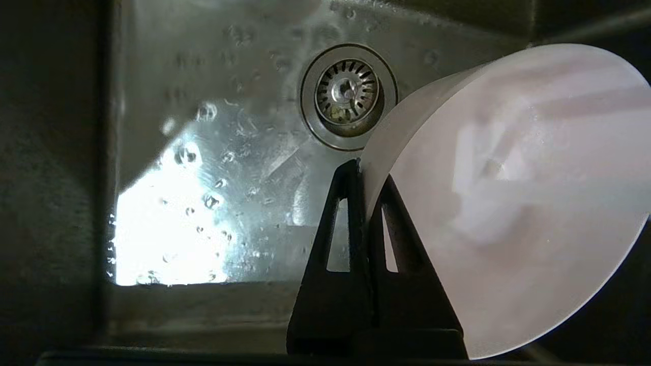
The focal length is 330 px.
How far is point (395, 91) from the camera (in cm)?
39.8
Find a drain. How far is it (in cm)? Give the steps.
Location: (349, 95)
Edge pixels: (315, 135), (375, 54)
Apparent span = sqrt((375 - 315)^2 + (135 - 54)^2) = 101 px
Physical span ≈ 11.8 cm
Distance from the camera = focal length * physical span / apparent span = 330 * 11.8 / 101 = 38.6 cm
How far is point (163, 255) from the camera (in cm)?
34.9
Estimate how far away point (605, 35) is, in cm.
34.7
